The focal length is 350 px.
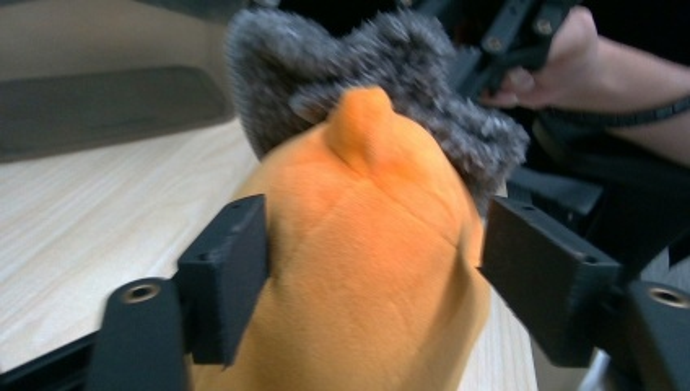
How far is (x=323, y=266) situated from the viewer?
3.37 inches

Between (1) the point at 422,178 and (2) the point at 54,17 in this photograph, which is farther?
(2) the point at 54,17

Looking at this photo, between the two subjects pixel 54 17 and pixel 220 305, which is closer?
pixel 220 305

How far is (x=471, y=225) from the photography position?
0.337ft

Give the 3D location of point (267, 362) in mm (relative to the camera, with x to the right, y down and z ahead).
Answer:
(-18, 41, 86)

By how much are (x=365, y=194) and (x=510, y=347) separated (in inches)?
6.86

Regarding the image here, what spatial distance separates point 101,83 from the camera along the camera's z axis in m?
0.327

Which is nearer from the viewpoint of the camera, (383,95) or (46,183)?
(383,95)

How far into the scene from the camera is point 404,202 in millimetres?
95

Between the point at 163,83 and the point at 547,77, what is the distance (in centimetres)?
33.3

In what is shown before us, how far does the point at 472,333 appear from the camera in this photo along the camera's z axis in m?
0.099

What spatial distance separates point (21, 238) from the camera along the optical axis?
20.1 centimetres

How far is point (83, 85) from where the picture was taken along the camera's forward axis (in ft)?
1.049

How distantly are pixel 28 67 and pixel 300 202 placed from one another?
1.227 ft

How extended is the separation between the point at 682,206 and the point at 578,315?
1.286ft

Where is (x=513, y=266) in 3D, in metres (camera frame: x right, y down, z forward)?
(0.043, 0.018, 0.088)

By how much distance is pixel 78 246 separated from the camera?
0.669 feet

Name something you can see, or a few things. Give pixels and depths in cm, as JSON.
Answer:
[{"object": "toy", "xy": [366, 263], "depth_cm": 8.5}]
